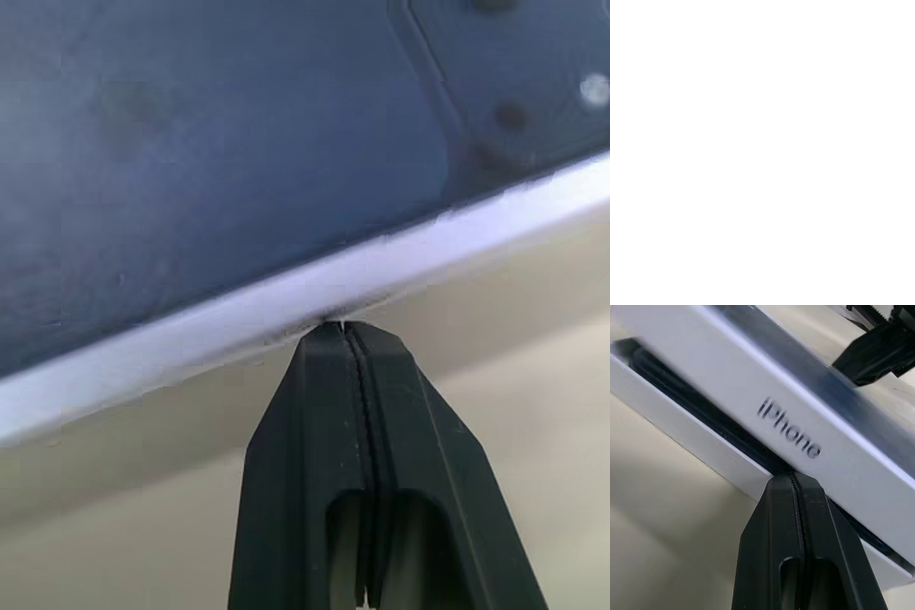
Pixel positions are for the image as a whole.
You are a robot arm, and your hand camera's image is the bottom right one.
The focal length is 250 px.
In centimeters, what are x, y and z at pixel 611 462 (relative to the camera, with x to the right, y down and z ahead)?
(-5.8, 0.2, 9.6)

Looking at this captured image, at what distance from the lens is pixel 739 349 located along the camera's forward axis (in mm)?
82

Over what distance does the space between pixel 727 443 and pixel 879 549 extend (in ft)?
0.242

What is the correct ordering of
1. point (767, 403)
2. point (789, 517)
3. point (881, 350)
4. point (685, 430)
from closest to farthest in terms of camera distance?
point (789, 517)
point (767, 403)
point (685, 430)
point (881, 350)

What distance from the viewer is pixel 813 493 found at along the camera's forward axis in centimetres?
7.3

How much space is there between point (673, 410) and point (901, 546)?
0.341 ft

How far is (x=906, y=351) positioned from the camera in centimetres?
17.2

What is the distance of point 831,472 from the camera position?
0.089 meters

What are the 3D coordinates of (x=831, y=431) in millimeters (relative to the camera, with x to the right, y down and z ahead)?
(23, -9, 84)

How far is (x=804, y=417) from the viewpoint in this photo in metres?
0.084

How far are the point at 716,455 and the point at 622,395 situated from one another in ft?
0.170

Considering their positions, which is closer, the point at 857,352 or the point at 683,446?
the point at 683,446

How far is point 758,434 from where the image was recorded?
0.093 meters

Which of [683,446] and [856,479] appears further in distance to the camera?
[683,446]

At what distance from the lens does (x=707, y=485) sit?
0.106 metres

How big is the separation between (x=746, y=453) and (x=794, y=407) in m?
0.029

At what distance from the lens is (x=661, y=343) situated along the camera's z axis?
0.295 feet

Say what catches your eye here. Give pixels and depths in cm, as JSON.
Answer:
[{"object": "white box", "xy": [684, 429], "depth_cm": 10.6}, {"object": "phone", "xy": [699, 410], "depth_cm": 10.4}]
